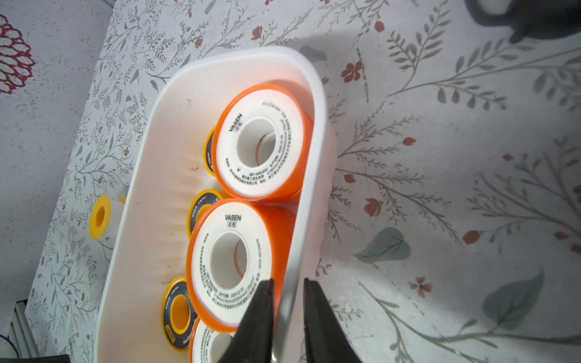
How much more must the gripper move forward for its fingers to be level with the orange spool at [261, 141]? 7.7 centimetres.
If the end effector travels 2 centimetres straight along where it's pointed, does it stop short of the yellow sealing tape spool at [178, 314]? (Y/N) Y.
Does the extended centerline of the gripper come within 2 centimetres of the orange spool at [261, 141]? (Y/N) N.
The yellow sealing tape spool at [178, 314] — left of the gripper or not? (Y/N) Y.
Tell me whether the hand should shift up or down, as the wrist camera sees it, to point at the yellow sealing tape spool at [178, 314]. Down.
